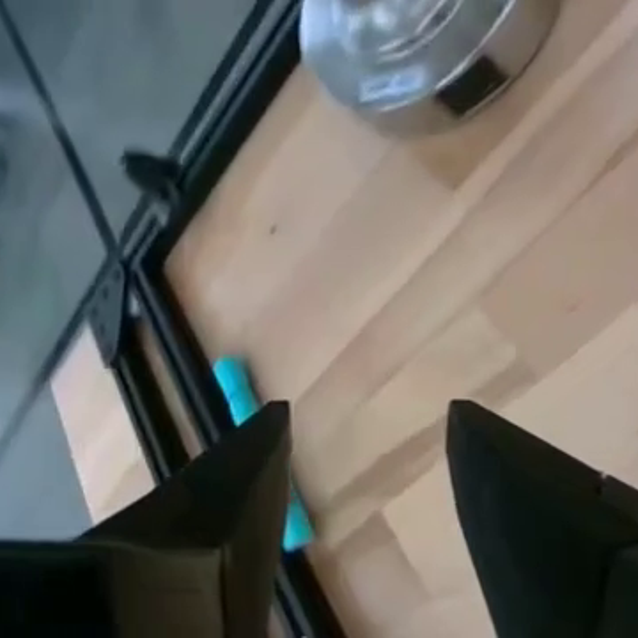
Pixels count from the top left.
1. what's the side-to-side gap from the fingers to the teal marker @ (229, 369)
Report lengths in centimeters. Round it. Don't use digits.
Left six centimetres.
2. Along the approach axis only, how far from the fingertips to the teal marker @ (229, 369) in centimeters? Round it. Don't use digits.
Twenty-seven centimetres.
